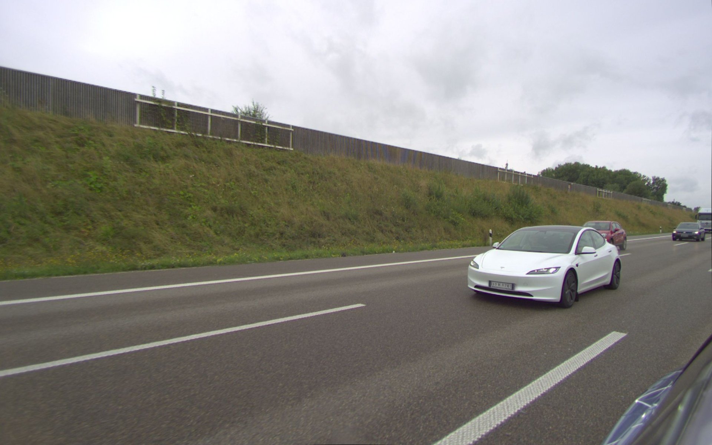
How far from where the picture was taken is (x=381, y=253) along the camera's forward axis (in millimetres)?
16215

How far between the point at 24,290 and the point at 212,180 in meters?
12.8

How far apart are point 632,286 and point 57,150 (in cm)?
2131

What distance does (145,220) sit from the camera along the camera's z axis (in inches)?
599

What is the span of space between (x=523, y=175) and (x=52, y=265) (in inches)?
2152

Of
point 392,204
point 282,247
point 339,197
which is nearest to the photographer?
point 282,247

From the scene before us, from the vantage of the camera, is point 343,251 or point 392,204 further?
point 392,204

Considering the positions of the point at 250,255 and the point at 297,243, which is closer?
the point at 250,255

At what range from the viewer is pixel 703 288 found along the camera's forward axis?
27.6 ft

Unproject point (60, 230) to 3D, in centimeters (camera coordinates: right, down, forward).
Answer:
(-1037, 42, 1311)

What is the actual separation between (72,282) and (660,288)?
13.3 metres

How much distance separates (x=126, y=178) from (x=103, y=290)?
10905 mm

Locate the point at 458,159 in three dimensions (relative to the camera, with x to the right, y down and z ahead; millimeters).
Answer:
(12532, -6540, 42790)

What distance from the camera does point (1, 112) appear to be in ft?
54.6

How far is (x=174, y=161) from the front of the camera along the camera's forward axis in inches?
772

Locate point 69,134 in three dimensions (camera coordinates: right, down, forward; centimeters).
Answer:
(-1331, -382, 1740)

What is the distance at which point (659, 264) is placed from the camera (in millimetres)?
12860

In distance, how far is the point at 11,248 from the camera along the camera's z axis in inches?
465

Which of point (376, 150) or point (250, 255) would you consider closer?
point (250, 255)

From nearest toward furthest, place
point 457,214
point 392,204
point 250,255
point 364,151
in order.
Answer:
1. point 250,255
2. point 392,204
3. point 457,214
4. point 364,151

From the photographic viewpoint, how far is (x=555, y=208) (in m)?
44.3

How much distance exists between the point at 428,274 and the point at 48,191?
14.5 metres

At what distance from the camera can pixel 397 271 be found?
34.9 feet
